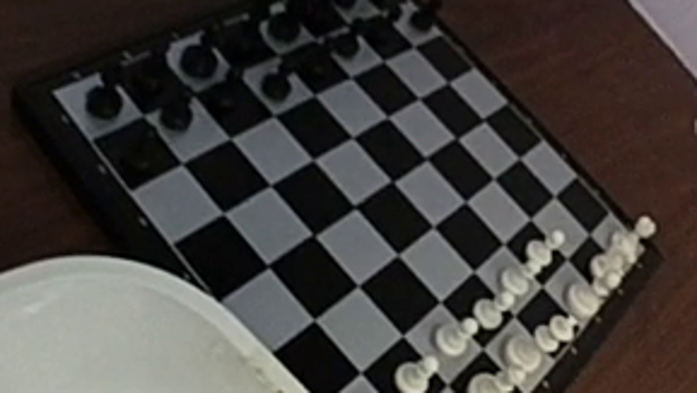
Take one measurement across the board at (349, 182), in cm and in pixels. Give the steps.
True size ≈ 28.1 cm
Edge pixels: (172, 31), (575, 375)
Apparent size = √((575 - 172)² + (375 - 31)²) = 530 px
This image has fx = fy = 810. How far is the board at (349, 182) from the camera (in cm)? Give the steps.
Distance from the camera = focal length × true size / apparent size = 810 × 28.1 / 530 = 42.9 cm
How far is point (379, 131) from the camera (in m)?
0.447
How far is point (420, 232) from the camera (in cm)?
41.8
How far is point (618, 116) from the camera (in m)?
0.603
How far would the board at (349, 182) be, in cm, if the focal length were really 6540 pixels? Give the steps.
Distance from the camera = focal length × true size / apparent size = 6540 × 28.1 / 530 = 346.7 cm
